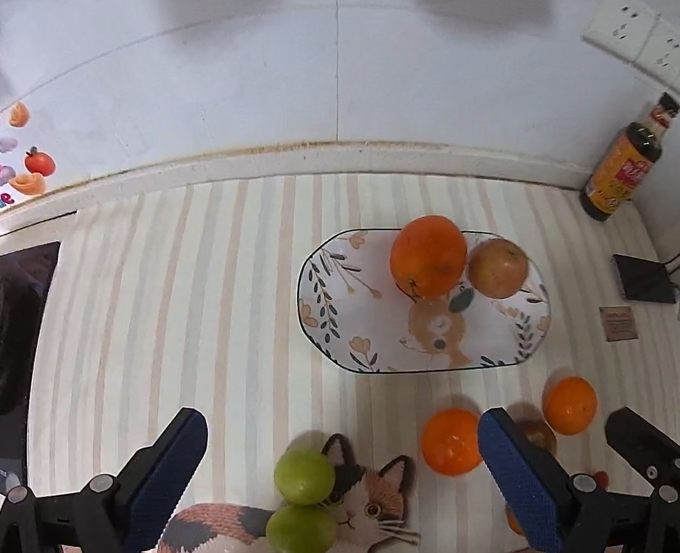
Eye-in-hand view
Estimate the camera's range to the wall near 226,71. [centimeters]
About 30.8 cm from the camera.
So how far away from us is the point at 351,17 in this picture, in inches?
Approximately 10.3 in.
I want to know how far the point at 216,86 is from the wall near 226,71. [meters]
Somewhere around 0.023 m.
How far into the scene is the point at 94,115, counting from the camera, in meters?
Maybe 0.313 m.
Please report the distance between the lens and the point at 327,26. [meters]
It's about 0.271 m away.
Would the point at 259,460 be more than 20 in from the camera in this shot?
no
